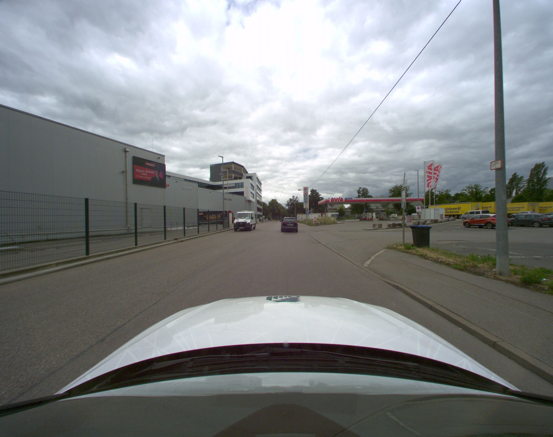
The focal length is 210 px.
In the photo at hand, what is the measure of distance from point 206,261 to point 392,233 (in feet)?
51.5

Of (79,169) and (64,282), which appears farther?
(79,169)

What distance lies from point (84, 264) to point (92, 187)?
55.8ft

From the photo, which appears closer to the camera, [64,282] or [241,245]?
[64,282]

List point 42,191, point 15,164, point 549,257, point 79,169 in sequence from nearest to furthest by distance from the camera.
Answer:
point 549,257 → point 15,164 → point 42,191 → point 79,169

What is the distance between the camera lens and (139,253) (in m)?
9.04

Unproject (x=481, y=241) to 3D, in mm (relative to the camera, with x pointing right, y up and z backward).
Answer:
(11497, -1376, -11803)

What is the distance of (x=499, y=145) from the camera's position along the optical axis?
15.9 ft

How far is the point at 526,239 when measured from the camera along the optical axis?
13.3 metres

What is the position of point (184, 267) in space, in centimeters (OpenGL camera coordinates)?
(-297, -155, -641)

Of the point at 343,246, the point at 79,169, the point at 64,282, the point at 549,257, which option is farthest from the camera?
the point at 79,169

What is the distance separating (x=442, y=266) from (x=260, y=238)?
1114cm

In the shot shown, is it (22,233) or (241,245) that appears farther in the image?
(22,233)

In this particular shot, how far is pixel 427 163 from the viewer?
111 feet

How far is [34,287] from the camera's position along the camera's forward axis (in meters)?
4.66

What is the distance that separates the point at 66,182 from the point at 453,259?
86.5 ft

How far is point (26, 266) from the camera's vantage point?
5.82 m

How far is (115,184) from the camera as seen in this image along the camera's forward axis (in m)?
21.1

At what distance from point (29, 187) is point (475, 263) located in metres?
26.5

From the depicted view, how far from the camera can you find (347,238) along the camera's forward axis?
14779 mm

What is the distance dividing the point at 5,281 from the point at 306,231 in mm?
20581

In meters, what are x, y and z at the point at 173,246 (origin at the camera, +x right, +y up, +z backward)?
(-5.64, -1.53, -10.98)

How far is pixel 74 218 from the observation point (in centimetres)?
1797
